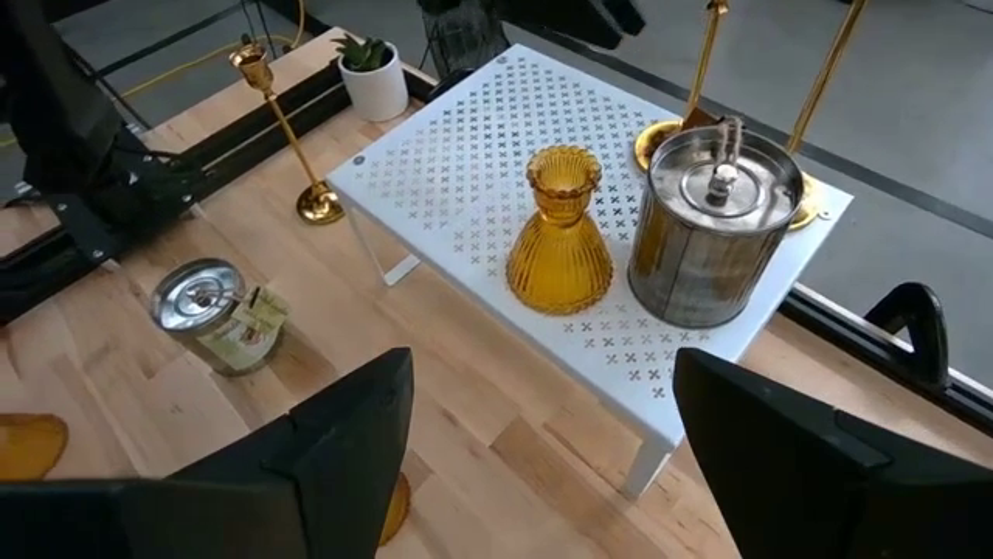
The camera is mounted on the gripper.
> Check whether the width of the silver tin located at x=719, y=211 is under 4 centimeters.
No.
> If you measured straight from the gold stick located at x=843, y=36 to the silver tin located at x=719, y=211 with a ruler, what would you get?
Roughly 11.5 centimeters.
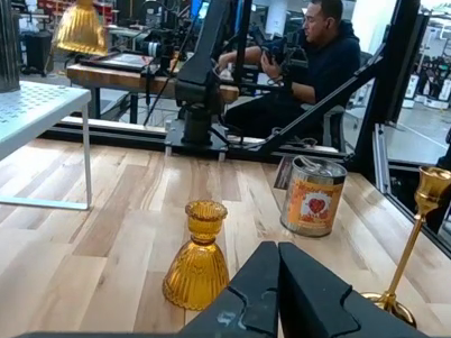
> Check whether the width of the orange label located at x=315, y=198 is under 14 centimeters.
Yes.
> If you measured straight from the gold candle stick holder located at x=438, y=179 to the orange label located at x=315, y=198 with a ruler, what would you get?
Roughly 19.9 centimeters.
